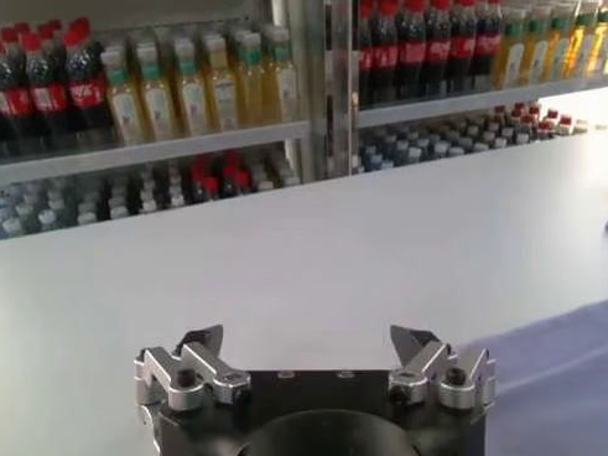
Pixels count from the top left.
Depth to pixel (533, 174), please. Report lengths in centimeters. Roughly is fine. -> 48 cm
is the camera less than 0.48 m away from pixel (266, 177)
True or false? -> false
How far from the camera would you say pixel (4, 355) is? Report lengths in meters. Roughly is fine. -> 0.26 m
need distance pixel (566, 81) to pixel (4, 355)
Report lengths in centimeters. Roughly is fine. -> 138 cm
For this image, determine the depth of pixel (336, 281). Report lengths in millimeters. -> 321 mm
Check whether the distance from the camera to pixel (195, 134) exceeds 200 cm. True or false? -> false
